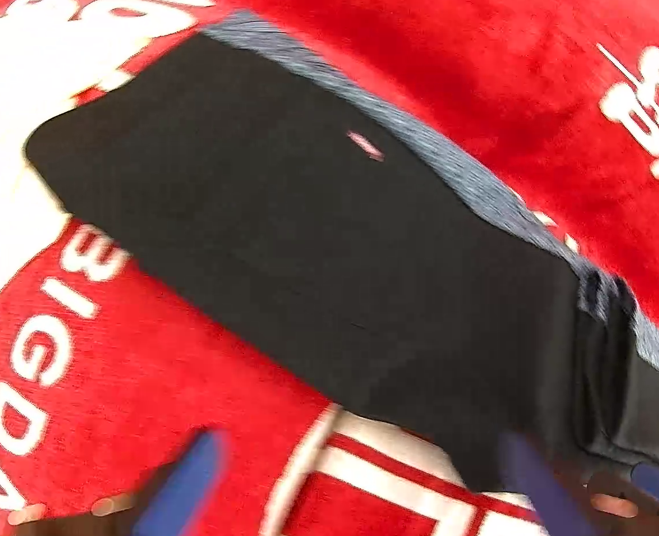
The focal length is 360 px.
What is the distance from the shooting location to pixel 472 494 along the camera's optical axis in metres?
0.16

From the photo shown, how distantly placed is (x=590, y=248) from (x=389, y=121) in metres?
0.26

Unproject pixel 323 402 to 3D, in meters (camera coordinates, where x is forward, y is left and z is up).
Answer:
(0.169, 0.003, -0.067)

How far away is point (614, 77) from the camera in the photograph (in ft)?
0.60

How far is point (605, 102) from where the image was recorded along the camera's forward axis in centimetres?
20.0

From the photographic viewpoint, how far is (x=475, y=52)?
0.739 feet

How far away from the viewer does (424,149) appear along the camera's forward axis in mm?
235

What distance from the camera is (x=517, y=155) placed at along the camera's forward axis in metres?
0.29

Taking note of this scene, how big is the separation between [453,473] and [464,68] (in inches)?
11.56

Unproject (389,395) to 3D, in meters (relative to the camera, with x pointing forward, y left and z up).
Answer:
(0.173, -0.031, -0.066)

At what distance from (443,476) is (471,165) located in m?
0.21

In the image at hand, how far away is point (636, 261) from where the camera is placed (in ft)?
0.95

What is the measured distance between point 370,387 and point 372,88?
0.24 m

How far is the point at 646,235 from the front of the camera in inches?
10.13

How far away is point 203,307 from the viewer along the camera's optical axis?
165mm

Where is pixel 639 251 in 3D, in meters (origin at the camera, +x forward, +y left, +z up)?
(0.277, -0.332, 0.034)
